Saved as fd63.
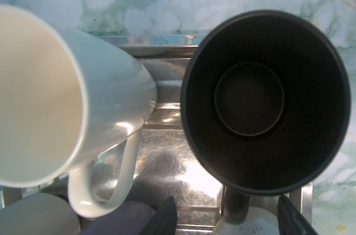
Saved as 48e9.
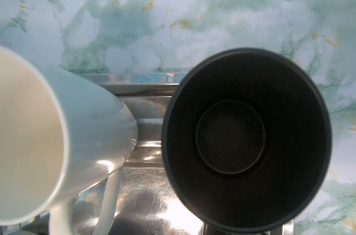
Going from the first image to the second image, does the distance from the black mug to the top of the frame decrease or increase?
increase
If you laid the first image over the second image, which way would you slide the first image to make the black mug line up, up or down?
down
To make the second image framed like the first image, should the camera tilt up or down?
down
